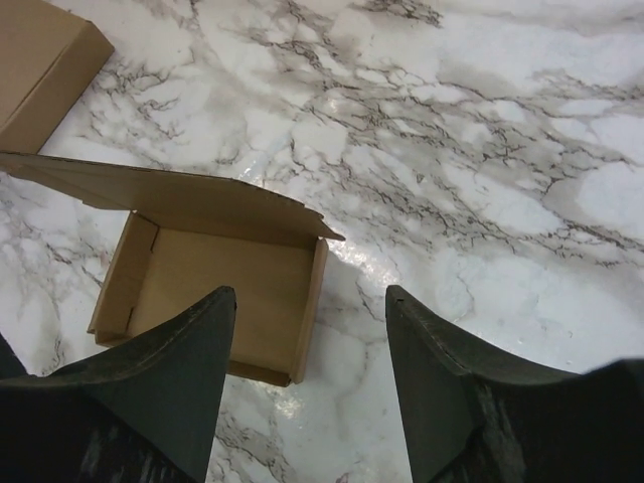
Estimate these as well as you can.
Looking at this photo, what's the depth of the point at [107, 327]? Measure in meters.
0.253 meters
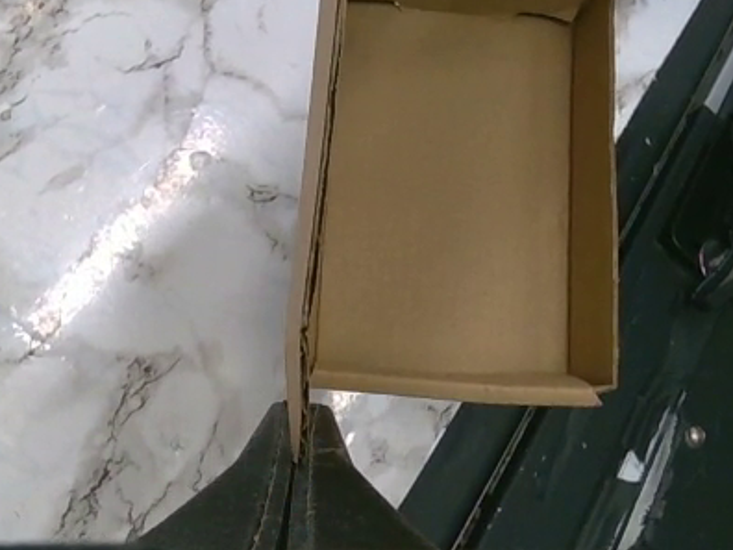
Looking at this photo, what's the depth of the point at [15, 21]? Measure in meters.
0.282 meters
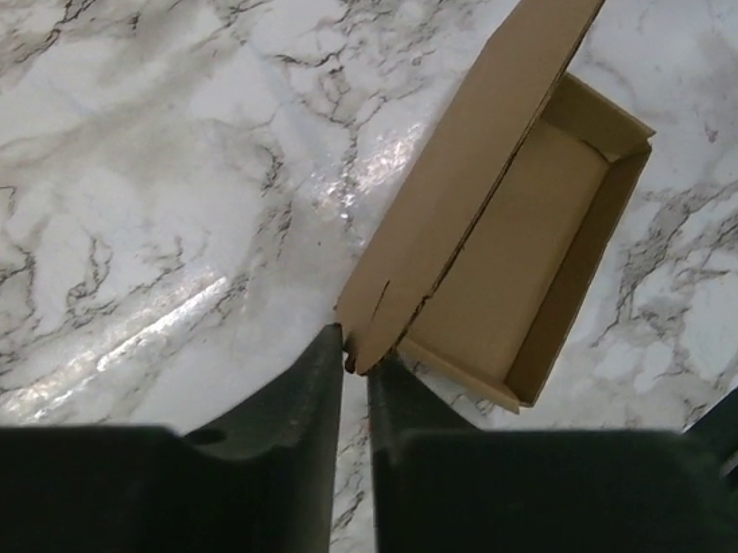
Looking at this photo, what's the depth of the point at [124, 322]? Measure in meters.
0.208 meters
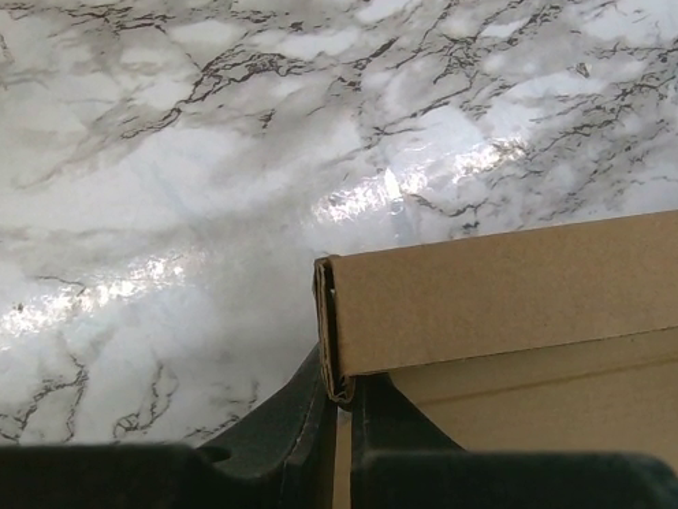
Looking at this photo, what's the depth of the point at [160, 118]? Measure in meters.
0.187 meters
